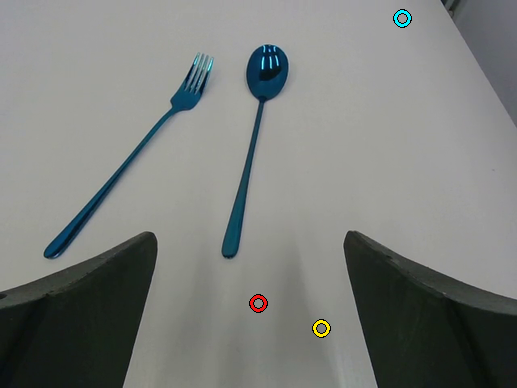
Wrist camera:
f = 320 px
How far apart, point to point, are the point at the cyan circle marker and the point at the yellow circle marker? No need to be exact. It's about 0.38 m.
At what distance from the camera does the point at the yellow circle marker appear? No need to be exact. It's about 0.20 m away.
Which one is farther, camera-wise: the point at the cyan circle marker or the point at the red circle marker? The point at the cyan circle marker lies farther out.
